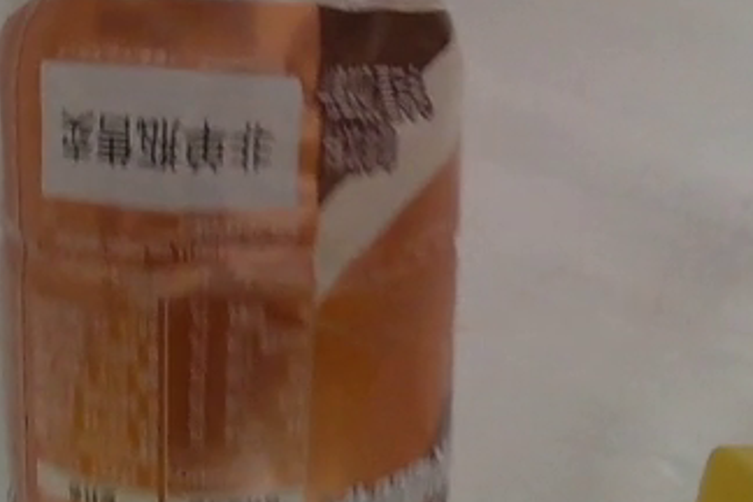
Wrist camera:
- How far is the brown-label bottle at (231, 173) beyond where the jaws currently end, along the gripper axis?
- 11 mm along the approach axis.
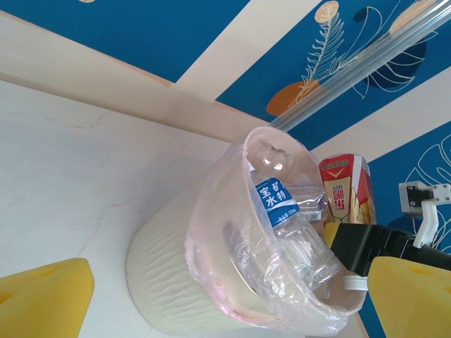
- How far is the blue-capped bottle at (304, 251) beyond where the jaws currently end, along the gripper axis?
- 160 mm along the approach axis.
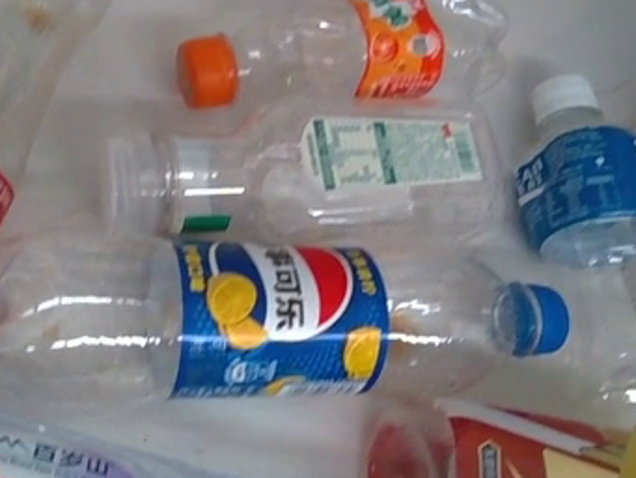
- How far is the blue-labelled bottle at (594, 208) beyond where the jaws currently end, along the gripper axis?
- 213 mm along the approach axis.
